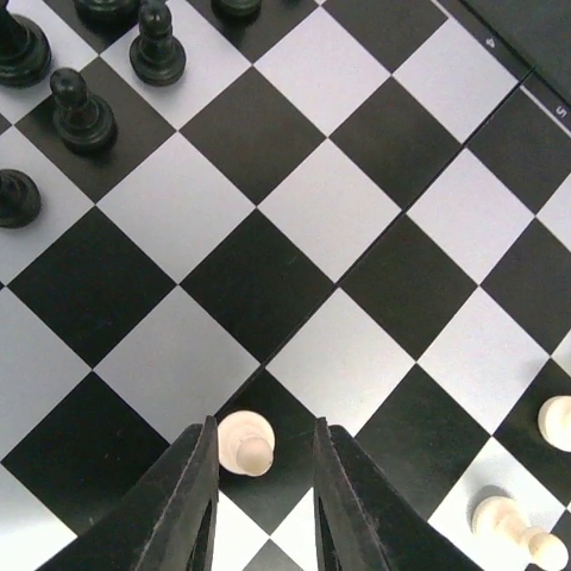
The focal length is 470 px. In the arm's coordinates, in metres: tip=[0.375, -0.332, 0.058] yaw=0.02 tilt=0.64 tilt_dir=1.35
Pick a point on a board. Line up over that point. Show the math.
Board: pixel (362, 226)
Where the gripper would land: (249, 432)
Offset right in the picture ≈ 0.033 m
Offset up in the picture ≈ 0.058 m
Picture right, in the arm's axes = (cos(yaw), sin(yaw)) = (cos(0.02), sin(0.02)) = (1.000, 0.020)
Picture up, in the arm's axes = (-sin(yaw), cos(yaw)) = (-0.020, 1.000)
Move = offset right × picture right + offset up × picture up = 0.033 × (1.000, 0.020) + 0.058 × (-0.020, 1.000) = (0.032, 0.059) m
Target = tip + move = (0.375, -0.332) + (0.032, 0.059) = (0.407, -0.273) m
Distance to move = √(0.032² + 0.059²) = 0.067 m
Lined up to begin with (within 0.02 m)? 0.067 ≥ 0.02, so no
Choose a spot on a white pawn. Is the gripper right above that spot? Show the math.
White pawn: pixel (499, 518)
Where the gripper would land: (249, 432)
Offset right in the picture ≈ 0.070 m
Offset up in the picture ≈ -0.023 m
Picture right, in the arm's axes = (cos(yaw), sin(yaw)) = (cos(0.02), sin(0.02)) = (1.000, 0.020)
Picture up, in the arm's axes = (-sin(yaw), cos(yaw)) = (-0.020, 1.000)
Move = offset right × picture right + offset up × picture up = 0.070 × (1.000, 0.020) + (-0.023) × (-0.020, 1.000) = (0.070, -0.022) m
Target = tip + move = (0.375, -0.332) + (0.070, -0.022) = (0.445, -0.354) m
Distance to move = √(0.070² + (-0.022)²) = 0.073 m
Lined up (within 0.02 m)? 0.073 ≥ 0.02, so no
